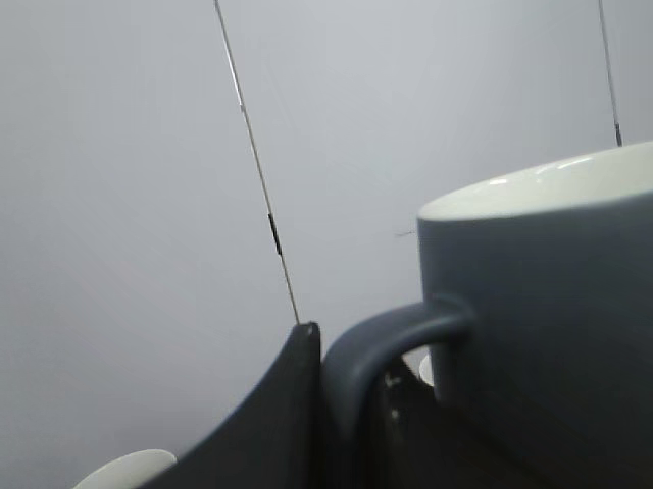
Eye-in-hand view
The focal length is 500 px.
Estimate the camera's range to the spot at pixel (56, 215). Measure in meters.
approximately 0.444m

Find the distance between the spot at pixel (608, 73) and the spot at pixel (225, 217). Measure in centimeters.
approximately 46.1cm

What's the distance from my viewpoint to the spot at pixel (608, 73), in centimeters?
approximately 57.8cm

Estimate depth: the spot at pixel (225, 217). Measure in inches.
approximately 18.8in

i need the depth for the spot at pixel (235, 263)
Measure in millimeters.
approximately 483mm

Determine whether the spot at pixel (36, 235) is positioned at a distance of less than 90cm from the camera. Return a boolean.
true

